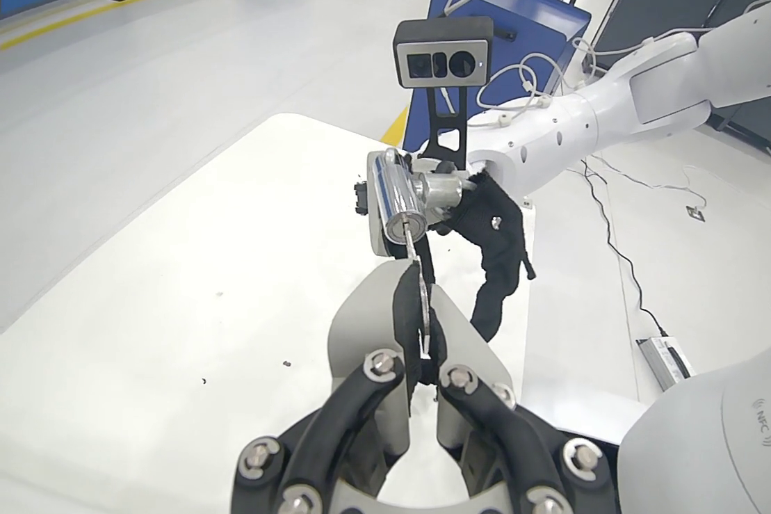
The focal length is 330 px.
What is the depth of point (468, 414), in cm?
8.2
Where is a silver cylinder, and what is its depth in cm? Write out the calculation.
Pixel: (400, 207)
Endpoints: (377, 202), (414, 190)
Size in pixels = √((414 - 377)² + (202 - 190)²) = 39 px
Physical size ≈ 1.8 cm
Depth = focal length · physical size / size in pixels = 330 · 1.8 / 39 = 15.2 cm
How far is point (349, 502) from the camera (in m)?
0.06
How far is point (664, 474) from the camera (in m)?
0.33
